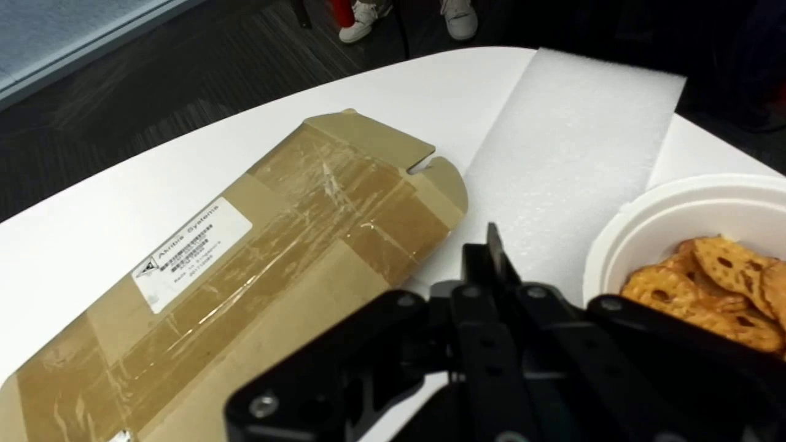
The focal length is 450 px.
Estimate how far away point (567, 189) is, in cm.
30.6
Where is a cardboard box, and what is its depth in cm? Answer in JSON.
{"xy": [315, 235], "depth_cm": 26.2}
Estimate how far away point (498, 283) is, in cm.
14.2
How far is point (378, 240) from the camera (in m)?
0.254
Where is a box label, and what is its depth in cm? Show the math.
Position in the image: (170, 269)
Endpoints: (143, 294), (236, 209)
Apparent size = sqrt((236 - 143)**2 + (294 - 209)**2) = 126 px
Actual size ~ 7.7 cm
Distance = focal length * actual size / apparent size = 450 * 7.7 / 126 = 27.5 cm
